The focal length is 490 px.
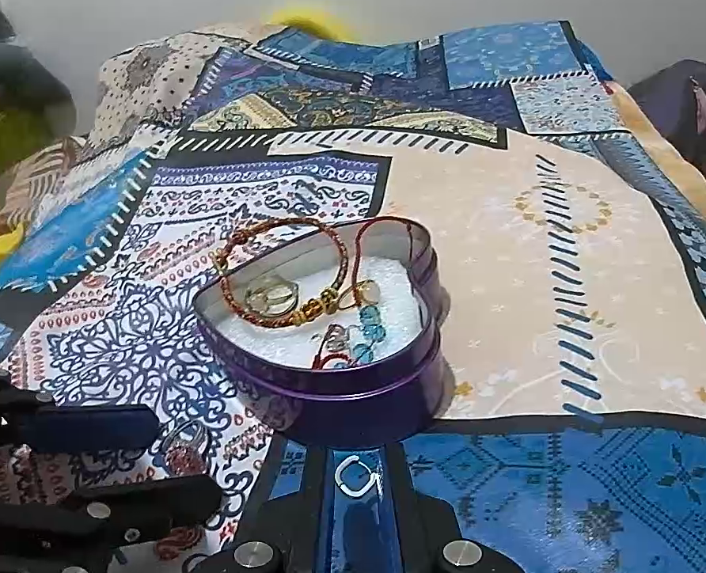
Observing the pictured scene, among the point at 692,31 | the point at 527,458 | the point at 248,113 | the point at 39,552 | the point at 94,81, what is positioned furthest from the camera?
the point at 94,81

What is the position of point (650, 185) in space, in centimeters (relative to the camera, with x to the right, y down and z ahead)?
(25.7, -9.4, 36.2)

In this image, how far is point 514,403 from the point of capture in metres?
0.154

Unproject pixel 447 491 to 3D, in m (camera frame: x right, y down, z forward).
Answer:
(0.028, 0.058, 0.130)

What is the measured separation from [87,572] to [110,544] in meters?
0.018

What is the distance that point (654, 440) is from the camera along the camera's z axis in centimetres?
12.6

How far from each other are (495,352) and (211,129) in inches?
11.11

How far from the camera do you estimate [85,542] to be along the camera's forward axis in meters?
0.097

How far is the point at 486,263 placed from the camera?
22.2 cm

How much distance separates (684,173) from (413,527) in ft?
1.610

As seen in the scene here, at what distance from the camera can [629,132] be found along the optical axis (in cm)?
46.8

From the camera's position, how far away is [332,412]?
0.146m

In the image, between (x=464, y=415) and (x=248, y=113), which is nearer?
(x=464, y=415)

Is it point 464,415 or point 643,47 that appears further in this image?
point 643,47

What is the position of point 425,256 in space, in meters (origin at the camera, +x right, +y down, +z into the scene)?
(0.028, -0.012, 0.188)

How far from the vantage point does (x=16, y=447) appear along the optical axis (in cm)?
15.6

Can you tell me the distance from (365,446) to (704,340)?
5.61 inches

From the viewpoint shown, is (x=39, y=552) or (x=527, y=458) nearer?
(x=39, y=552)

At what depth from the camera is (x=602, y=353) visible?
16.2 cm

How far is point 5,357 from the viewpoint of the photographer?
208 millimetres

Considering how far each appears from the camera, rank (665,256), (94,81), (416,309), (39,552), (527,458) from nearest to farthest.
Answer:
1. (39,552)
2. (527,458)
3. (416,309)
4. (665,256)
5. (94,81)

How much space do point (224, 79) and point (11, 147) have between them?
4.309ft

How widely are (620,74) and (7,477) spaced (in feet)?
5.378
